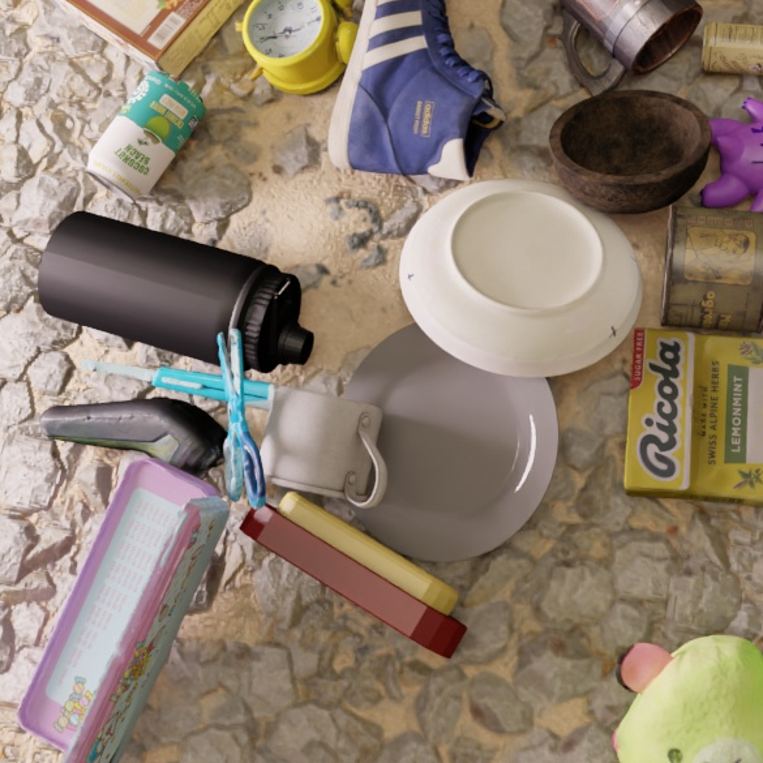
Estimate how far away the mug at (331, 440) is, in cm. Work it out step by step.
Edge pixels: (259, 444), (388, 473)
Actual size parallel to the image plane: about 9.4 cm
Size in the image = sqrt((388 - 259)^2 + (473 - 444)^2) = 132 px
Focal length: about 1200 px
Distance = focal length * actual size / size in the image = 1200 * 9.4 / 132 = 85.5 cm
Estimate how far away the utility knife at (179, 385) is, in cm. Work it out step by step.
Edge pixels: (81, 365), (273, 396)
Actual size parallel to the image plane: about 15.1 cm
Size in the image = sqrt((273 - 81)^2 + (396 - 365)^2) = 194 px
Distance = focal length * actual size / size in the image = 1200 * 15.1 / 194 = 93.4 cm
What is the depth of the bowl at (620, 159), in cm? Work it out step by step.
Edge pixels: (548, 147), (710, 147)
Actual size parallel to the image plane: about 12.4 cm
Size in the image = 710 - 548 = 162 px
Distance = focal length * actual size / size in the image = 1200 * 12.4 / 162 = 91.9 cm
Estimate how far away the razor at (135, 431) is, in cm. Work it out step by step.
Edge pixels: (44, 411), (223, 457)
Actual size parallel to the image plane: about 13.9 cm
Size in the image = sqrt((223 - 44)^2 + (457 - 411)^2) = 185 px
Distance = focal length * actual size / size in the image = 1200 * 13.9 / 185 = 90.2 cm
